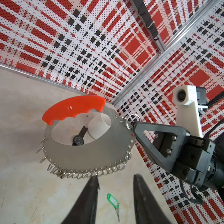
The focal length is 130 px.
How far must the end effector travel sideways and vertically to aim directly at the green tag near [111, 198]? A rough figure will do.
left: 0.01 m; down: 0.33 m
How far in front of the end effector tip, along its axis, is the green tag near [111, 198]? A rough figure will do.
0.18 m
